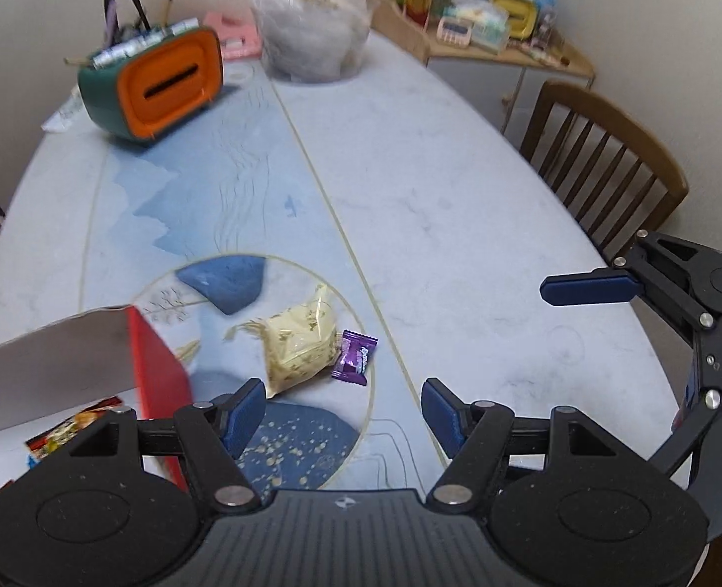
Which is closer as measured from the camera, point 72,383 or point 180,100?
point 72,383

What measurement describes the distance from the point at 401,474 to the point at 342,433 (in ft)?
0.18

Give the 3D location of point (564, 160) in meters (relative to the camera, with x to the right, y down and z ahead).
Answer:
(0.556, -0.360, 0.856)

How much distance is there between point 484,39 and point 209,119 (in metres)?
0.66

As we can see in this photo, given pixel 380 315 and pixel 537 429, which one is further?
pixel 380 315

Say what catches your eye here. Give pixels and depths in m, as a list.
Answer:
- pale yellow packet (300,346): 0.259 m
- red box (159,378): 0.199 m
- table (447,203): 0.421 m
- small purple candy (353,357): 0.295 m

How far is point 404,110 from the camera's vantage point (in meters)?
0.54

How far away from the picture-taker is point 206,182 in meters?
0.41

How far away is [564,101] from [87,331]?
3.281 ft

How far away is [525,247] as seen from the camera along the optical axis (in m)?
0.40

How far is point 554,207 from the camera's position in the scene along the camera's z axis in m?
0.44

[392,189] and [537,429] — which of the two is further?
[392,189]

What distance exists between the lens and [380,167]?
44.5 cm

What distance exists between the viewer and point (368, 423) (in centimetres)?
27.7

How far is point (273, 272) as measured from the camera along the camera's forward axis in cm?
34.6

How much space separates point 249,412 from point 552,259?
15.19 inches

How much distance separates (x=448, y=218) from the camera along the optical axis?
1.335 feet

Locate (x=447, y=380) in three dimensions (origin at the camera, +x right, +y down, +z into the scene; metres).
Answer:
(0.073, 0.073, 0.302)
